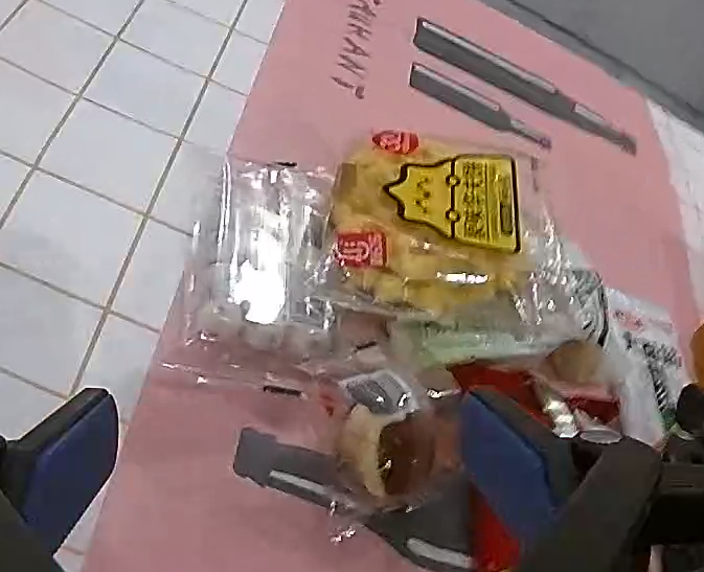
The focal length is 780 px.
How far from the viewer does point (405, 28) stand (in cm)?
46.5

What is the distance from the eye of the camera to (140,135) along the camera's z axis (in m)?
0.318

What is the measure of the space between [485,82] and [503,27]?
84 millimetres

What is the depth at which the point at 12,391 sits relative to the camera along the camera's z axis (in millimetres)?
233

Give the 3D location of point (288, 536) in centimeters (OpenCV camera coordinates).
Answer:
(-2.0, 8.3, 24.9)

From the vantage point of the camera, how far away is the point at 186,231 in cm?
30.2

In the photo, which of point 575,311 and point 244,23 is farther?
point 244,23

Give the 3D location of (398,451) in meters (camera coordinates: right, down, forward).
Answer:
(0.016, 0.055, 0.254)

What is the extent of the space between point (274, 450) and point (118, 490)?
5.7cm

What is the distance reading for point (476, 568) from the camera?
10.66 inches

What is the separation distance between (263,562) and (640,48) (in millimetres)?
1596

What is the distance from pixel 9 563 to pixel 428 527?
8.73 inches

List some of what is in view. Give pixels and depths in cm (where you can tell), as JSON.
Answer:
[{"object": "small clear-wrapped pastry", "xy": [380, 450]}, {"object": "pink mat", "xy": [348, 63], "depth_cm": 41.5}, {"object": "yellow packet", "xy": [432, 230], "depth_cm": 28.8}, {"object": "clear packet", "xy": [265, 251]}]

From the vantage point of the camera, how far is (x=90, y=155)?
11.79 inches

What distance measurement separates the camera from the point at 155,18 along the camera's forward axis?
1.200ft

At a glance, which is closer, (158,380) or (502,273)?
(158,380)

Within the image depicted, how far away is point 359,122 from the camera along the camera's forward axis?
0.389 meters

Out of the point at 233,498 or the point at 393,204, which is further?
the point at 393,204
